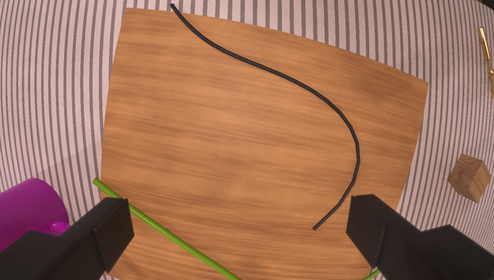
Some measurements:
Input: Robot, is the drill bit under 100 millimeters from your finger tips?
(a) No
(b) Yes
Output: a
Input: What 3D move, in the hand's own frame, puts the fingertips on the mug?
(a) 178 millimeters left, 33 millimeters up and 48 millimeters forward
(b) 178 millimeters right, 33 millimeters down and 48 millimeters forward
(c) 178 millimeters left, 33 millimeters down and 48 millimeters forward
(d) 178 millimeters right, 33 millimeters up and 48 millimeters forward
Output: c
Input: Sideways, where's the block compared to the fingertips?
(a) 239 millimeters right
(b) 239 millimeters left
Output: a
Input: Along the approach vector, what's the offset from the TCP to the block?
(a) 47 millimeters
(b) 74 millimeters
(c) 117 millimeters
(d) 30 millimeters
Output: b
